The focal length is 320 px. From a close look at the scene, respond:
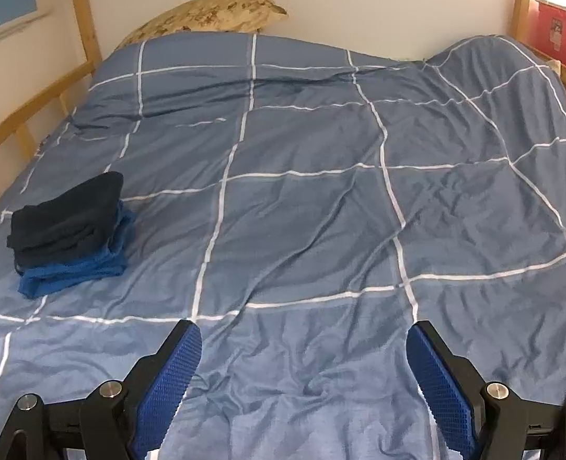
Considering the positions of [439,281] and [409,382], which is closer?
[409,382]

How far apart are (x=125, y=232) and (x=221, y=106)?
1.579ft

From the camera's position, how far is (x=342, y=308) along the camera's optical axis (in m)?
0.409

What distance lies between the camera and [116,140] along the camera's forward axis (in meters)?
0.772

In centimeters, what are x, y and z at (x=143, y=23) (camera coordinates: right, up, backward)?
(-59.9, 86.5, -106.4)

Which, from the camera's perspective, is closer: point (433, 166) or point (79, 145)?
point (433, 166)

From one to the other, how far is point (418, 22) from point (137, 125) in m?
1.096

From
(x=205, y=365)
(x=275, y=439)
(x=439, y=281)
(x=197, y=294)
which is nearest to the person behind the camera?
(x=275, y=439)

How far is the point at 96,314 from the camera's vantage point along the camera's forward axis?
42.4 cm

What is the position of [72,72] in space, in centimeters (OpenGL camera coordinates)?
(-88.0, 64.4, -100.7)

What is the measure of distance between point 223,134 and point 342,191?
32.0 cm

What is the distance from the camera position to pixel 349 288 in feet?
1.402

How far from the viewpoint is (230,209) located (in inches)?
22.23

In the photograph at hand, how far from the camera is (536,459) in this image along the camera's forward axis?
19.0 centimetres

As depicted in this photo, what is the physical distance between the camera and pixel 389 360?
1.115 feet

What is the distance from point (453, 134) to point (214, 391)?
71.0 centimetres

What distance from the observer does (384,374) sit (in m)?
0.329

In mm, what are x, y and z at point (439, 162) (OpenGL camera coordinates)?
(325, 142, -607)

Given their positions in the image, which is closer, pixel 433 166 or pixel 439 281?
pixel 439 281

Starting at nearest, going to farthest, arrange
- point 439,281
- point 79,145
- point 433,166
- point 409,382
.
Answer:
point 409,382, point 439,281, point 433,166, point 79,145

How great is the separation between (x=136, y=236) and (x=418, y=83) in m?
0.896

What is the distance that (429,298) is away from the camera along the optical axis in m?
0.392

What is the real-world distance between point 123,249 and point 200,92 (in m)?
0.527
